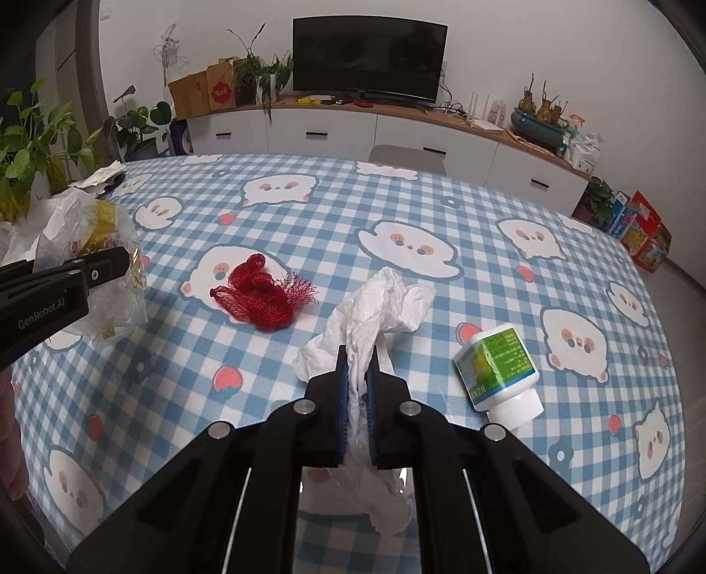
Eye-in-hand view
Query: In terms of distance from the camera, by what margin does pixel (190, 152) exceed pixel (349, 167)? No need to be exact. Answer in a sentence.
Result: The additional distance from the camera to pixel (190, 152), beyond pixel (349, 167), is 0.96 m.
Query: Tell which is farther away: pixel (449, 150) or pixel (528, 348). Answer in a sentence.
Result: Between pixel (449, 150) and pixel (528, 348), the more distant from the lens is pixel (449, 150).
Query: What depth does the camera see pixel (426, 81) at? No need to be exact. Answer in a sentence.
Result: From the lens, pixel (426, 81) is about 0.99 m away.
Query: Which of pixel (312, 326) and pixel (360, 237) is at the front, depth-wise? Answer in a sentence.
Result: Looking at pixel (312, 326) and pixel (360, 237), the camera sits closer to pixel (312, 326).
